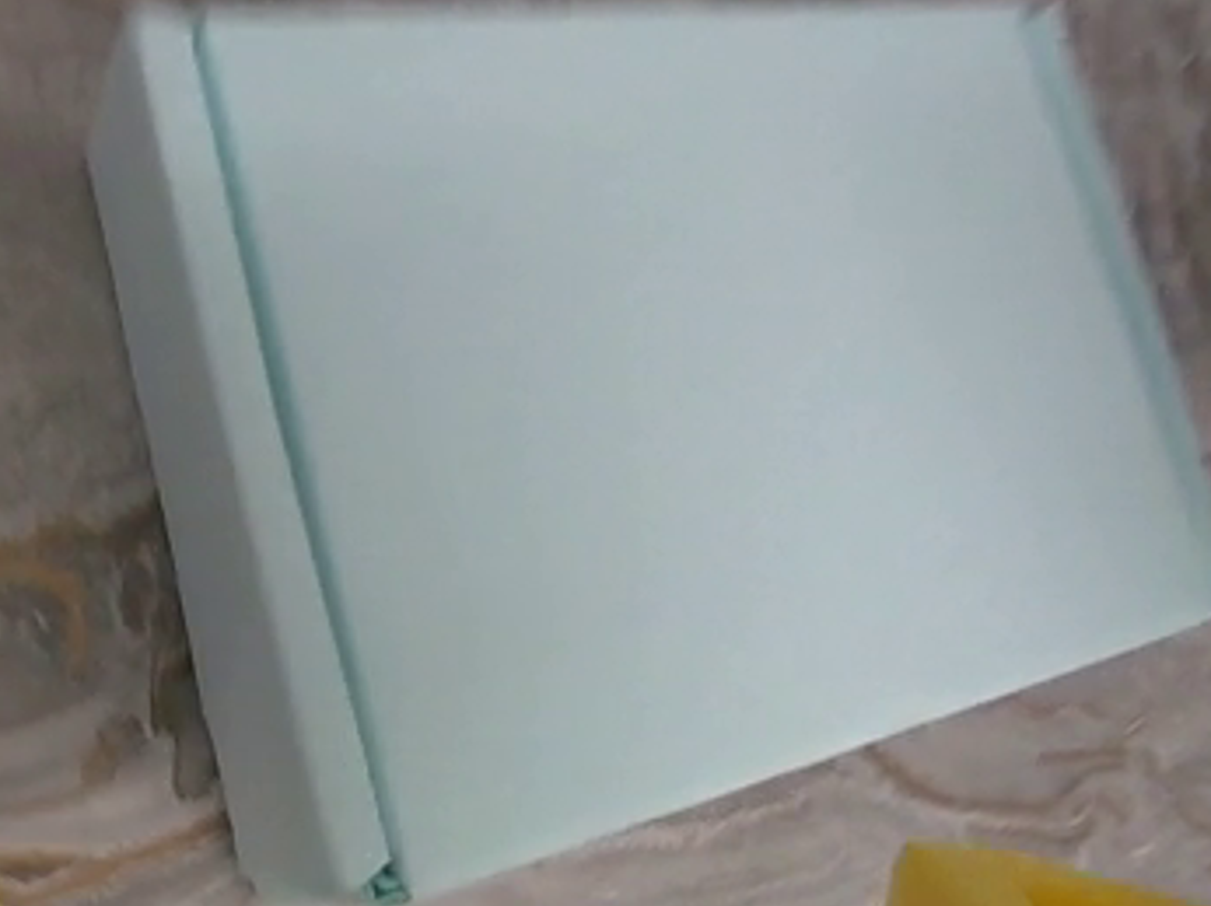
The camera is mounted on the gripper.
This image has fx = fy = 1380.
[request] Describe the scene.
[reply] A large, plain, pale mint-coloured box lies on a marbled surface with brown, grey and pinkish swirls. Part of something yellow shows at the bottom right corner. The image is slightly blurry.
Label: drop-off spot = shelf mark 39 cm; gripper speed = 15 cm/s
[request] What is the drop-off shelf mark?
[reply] 39 cm
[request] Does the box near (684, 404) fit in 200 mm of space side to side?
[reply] Yes
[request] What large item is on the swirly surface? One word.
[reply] Box
